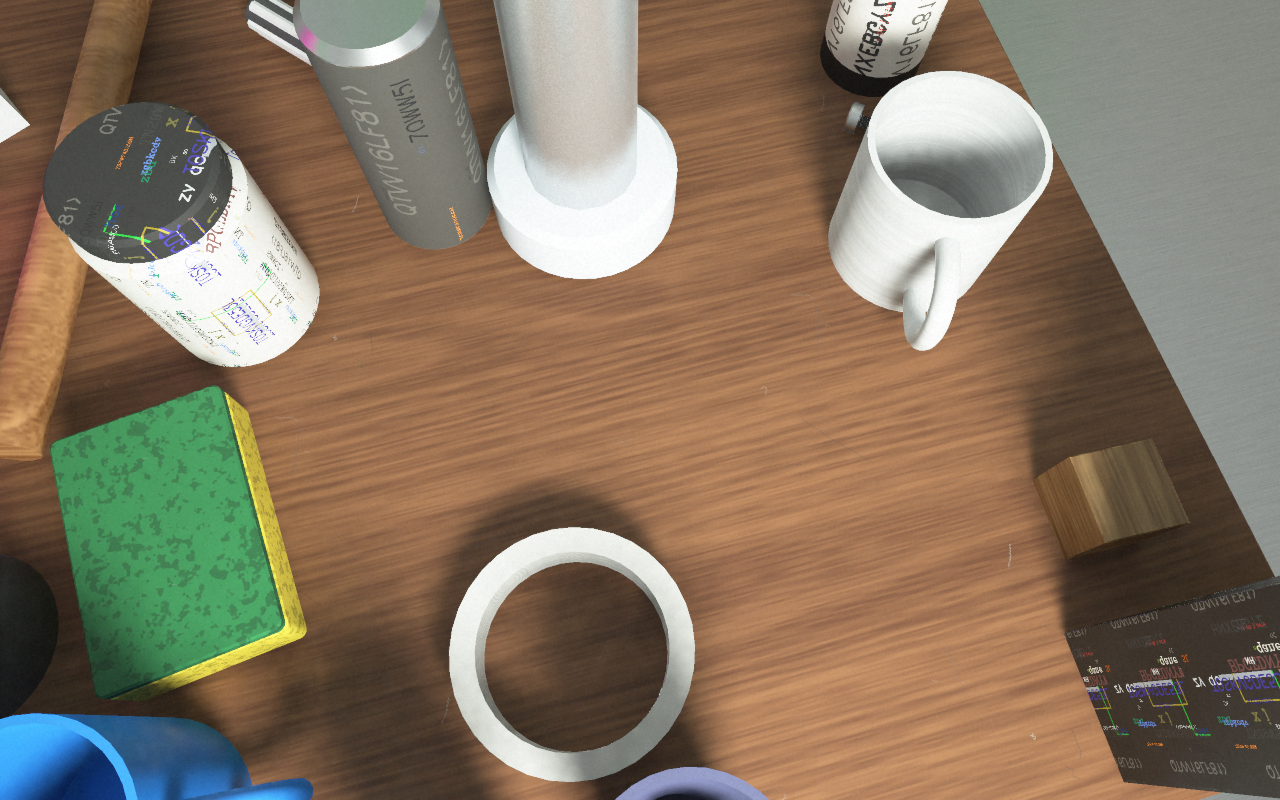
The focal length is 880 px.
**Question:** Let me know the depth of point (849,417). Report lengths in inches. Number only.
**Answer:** 15.9

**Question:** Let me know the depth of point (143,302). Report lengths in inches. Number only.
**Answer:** 13.6

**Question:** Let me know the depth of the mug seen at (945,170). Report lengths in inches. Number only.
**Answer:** 16.9

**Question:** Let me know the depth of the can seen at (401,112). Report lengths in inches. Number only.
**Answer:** 13.2

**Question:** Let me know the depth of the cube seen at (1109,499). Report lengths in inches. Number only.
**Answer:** 13.9

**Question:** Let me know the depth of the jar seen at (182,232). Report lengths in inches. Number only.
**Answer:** 12.4

